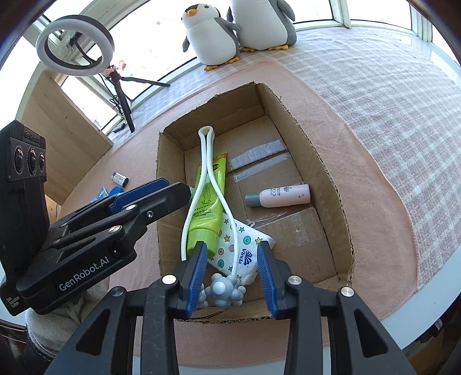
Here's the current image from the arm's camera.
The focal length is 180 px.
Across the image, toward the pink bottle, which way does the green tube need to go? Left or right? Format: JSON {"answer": "right"}
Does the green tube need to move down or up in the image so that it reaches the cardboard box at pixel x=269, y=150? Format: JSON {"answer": "up"}
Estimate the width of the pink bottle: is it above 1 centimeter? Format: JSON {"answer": true}
